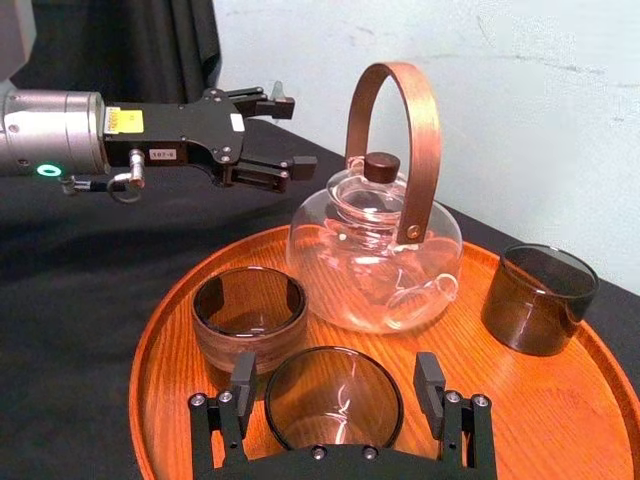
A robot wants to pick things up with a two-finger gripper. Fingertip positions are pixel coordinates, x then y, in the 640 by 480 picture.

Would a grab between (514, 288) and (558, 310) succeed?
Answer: No

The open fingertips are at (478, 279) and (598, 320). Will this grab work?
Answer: Yes

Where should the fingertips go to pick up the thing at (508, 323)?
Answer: [[479, 277], [600, 322]]

